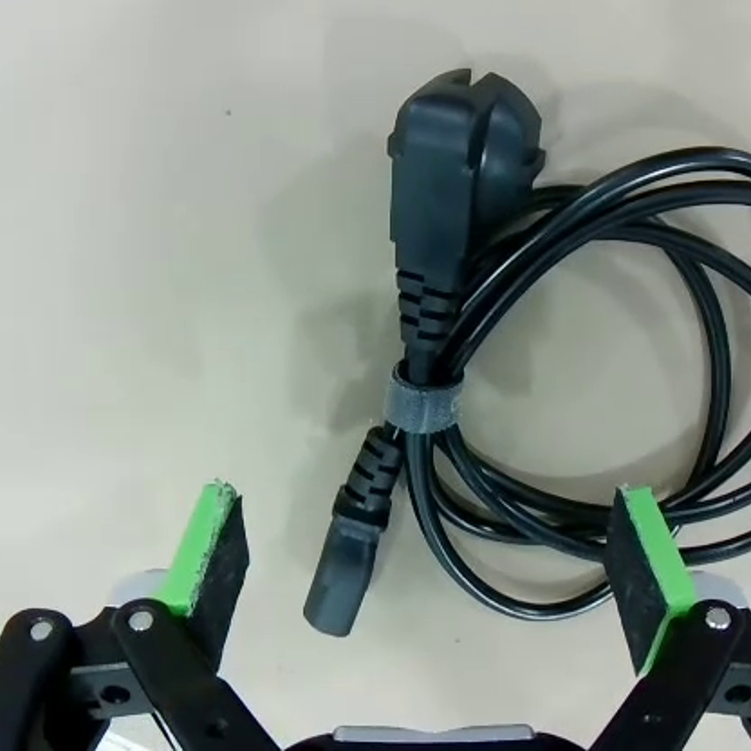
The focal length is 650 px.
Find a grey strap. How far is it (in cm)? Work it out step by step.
Position in the image: (421, 405)
Opposite edges: (387, 401), (458, 413)
Span in pixels = sqrt((458 - 387)**2 + (413 - 401)**2) = 72 px
Physical span ~ 1.9 cm
Distance = focal length * physical span / span in pixels = 650 * 1.9 / 72 = 17.2 cm
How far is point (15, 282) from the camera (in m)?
0.19
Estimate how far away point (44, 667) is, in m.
0.08
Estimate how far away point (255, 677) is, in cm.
21.6
